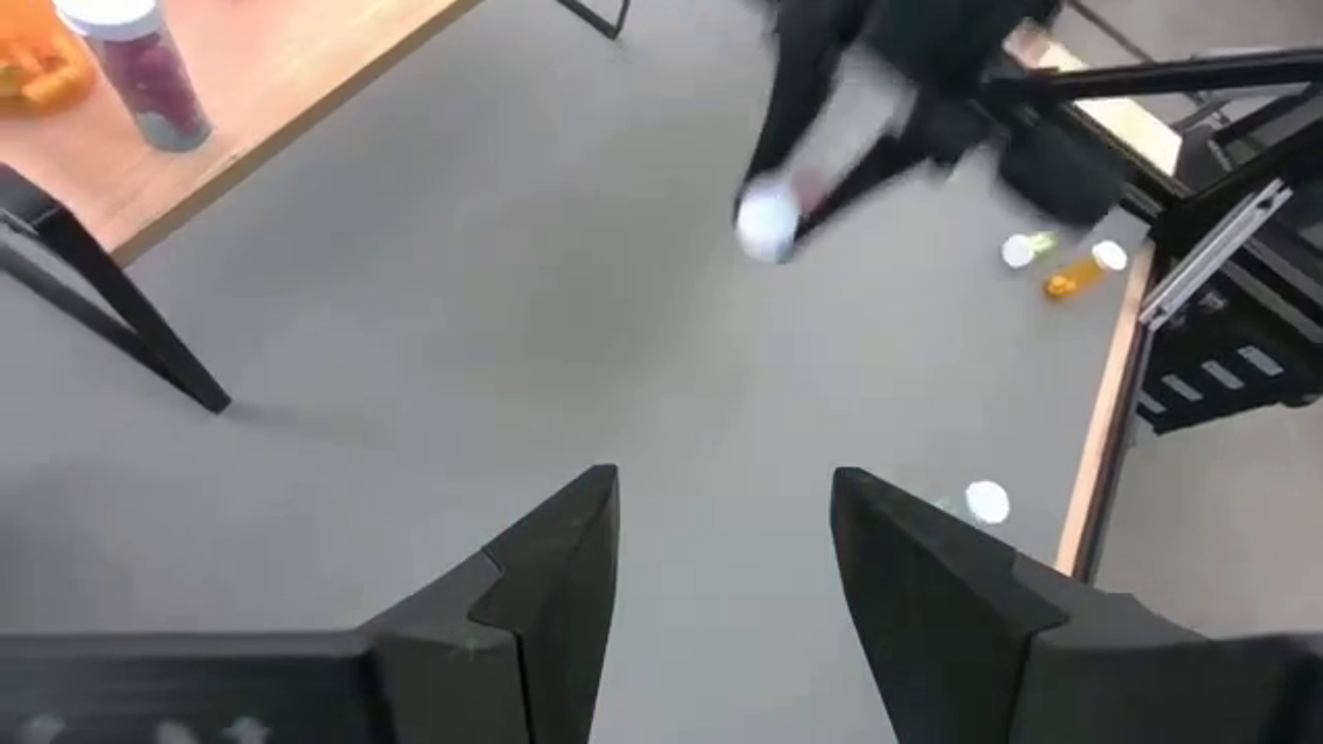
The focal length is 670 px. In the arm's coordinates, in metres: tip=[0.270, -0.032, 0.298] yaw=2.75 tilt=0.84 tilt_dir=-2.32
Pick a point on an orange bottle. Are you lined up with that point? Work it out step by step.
Orange bottle: at (48, 69)
Spot straight below the gripper: (490, 624)
Error right in the picture ≈ -0.193 m
Error up in the picture ≈ 0.172 m
Picture right, in the arm's axes = (cos(yaw), sin(yaw)) = (cos(2.75), sin(2.75)) = (-0.924, 0.382)
Picture up, in the arm's axes = (-sin(yaw), cos(yaw)) = (-0.382, -0.924)
Move = error right × picture right + error up × picture up = -0.193 × (-0.924, 0.382) + 0.172 × (-0.382, -0.924) = (0.113, -0.233) m
New position = tip + move = (0.270, -0.032) + (0.113, -0.233) = (0.383, -0.265) m
Distance to move = √(0.113² + (-0.233)²) = 0.259 m
Lined up (within 0.02 m)? 0.259 ≥ 0.02, so no
